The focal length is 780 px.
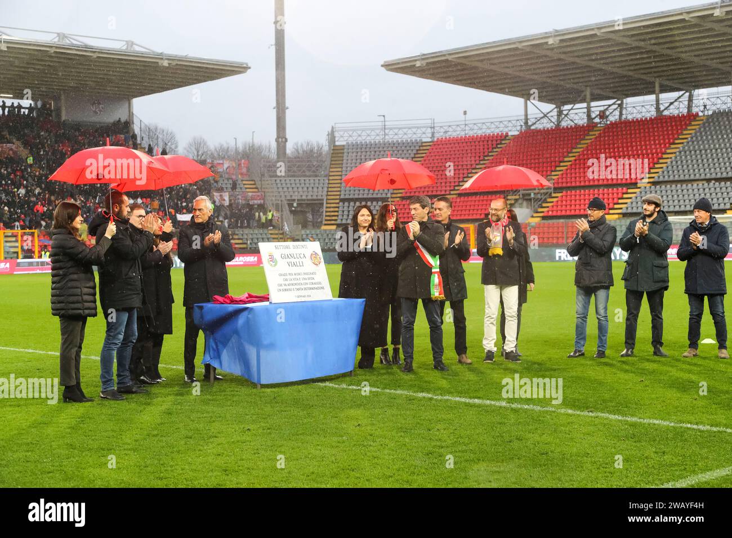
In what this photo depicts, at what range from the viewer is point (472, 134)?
52938 millimetres

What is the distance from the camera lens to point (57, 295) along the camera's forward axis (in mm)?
7375

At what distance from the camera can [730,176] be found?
4003 cm

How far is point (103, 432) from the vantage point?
6.43 metres

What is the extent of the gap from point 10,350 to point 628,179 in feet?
122

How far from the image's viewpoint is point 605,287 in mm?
10148

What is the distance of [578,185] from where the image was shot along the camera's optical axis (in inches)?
1727

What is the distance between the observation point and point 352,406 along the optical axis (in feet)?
24.1

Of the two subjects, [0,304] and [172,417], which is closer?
[172,417]

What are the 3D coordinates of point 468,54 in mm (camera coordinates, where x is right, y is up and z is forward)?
(5290, 11058, 40344)

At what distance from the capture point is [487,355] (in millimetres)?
9914

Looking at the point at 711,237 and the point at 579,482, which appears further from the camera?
the point at 711,237

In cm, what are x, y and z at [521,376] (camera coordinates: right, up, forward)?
(174, -121, 877)

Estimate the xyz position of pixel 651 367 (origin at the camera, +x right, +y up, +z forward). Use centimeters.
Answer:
(338, -117, 928)

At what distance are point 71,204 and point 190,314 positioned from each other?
6.27ft

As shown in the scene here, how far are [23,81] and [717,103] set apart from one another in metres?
38.8

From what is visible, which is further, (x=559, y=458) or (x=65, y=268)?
(x=65, y=268)

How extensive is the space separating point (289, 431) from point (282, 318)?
194cm

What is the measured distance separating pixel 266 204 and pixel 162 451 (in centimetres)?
4663

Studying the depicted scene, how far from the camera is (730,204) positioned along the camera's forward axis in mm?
37156

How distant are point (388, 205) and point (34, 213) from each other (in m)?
31.4
